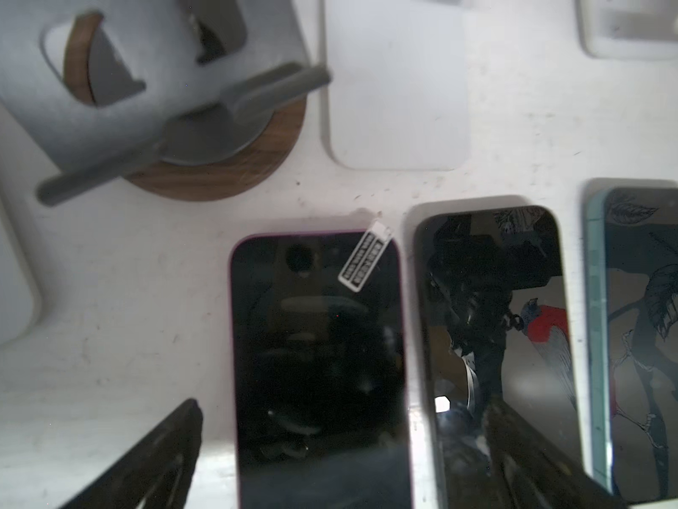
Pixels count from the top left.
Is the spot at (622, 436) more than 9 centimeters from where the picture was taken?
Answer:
yes
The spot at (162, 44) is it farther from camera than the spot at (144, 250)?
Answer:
no
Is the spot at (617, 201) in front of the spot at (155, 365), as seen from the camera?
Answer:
no
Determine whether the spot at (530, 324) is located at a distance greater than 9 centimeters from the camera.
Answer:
yes
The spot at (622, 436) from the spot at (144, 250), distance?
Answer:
approximately 23.5 centimeters
